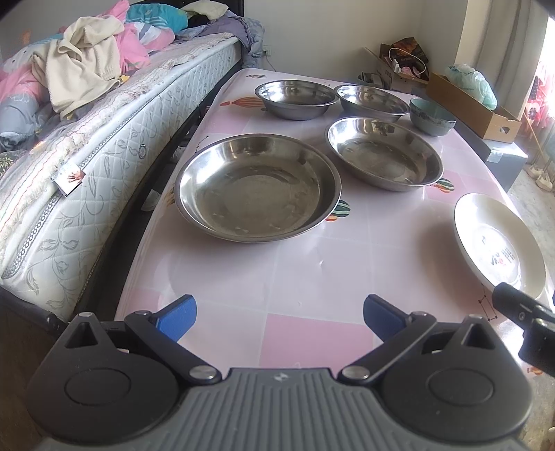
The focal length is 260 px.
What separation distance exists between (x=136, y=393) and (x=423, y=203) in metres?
0.386

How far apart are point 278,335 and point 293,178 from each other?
8.17 inches

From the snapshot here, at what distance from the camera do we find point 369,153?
0.400m

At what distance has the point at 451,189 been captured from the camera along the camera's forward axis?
362 millimetres

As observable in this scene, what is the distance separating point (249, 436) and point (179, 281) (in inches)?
9.12

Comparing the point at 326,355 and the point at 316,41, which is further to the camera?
the point at 316,41

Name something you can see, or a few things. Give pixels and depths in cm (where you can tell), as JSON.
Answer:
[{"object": "pink checked table", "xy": [295, 277], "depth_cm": 25.8}, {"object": "teal ceramic bowl", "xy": [431, 116]}, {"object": "mattress", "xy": [86, 180]}]

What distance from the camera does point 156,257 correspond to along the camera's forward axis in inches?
10.49

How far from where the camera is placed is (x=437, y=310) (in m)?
0.233

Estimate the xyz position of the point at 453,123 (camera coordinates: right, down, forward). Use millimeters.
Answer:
(376, -244, 429)

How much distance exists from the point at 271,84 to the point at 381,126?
250mm

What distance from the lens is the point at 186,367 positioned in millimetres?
60

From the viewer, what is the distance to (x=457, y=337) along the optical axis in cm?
6.6

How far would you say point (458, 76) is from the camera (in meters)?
0.776

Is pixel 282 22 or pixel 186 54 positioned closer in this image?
pixel 186 54

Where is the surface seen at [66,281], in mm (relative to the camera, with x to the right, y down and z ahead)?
(-435, 91, 386)

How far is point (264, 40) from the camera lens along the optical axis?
154.0 cm

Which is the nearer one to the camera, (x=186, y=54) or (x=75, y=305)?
(x=75, y=305)
